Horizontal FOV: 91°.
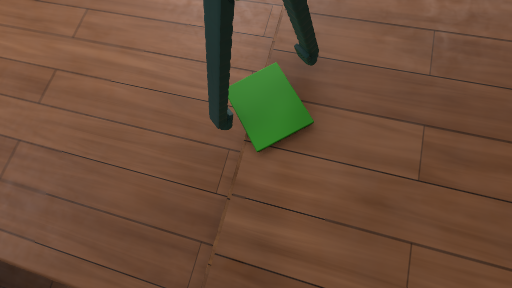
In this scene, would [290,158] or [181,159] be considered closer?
[290,158]

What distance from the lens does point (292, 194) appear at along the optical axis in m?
0.475

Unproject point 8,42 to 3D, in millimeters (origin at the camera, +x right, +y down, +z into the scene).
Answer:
(-767, -315, 783)

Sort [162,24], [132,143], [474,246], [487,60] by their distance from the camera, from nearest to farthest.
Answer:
1. [474,246]
2. [487,60]
3. [132,143]
4. [162,24]

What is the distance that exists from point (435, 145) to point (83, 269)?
2.581 feet

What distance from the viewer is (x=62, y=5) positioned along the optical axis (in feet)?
2.635

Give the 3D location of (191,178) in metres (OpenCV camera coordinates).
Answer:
(-0.155, 0.083, 0.606)

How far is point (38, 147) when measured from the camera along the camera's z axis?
0.671m

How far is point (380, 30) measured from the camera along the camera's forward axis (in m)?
0.551

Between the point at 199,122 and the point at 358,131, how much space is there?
377 mm

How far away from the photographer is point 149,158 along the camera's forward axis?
63.1cm

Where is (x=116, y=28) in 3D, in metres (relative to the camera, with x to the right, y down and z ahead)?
(-0.417, -0.345, 0.755)

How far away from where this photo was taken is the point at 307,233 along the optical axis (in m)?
0.454

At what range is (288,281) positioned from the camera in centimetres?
43.6

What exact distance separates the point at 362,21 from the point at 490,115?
0.313 meters

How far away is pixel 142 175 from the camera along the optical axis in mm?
621

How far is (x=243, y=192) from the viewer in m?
0.485

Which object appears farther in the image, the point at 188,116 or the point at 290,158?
the point at 188,116

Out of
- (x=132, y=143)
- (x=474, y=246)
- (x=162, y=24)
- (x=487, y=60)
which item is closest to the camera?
(x=474, y=246)

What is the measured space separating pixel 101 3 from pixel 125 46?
19.5cm

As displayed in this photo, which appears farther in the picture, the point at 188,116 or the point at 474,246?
the point at 188,116

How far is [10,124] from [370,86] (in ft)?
3.067

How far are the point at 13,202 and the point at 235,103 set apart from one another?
2.039 ft
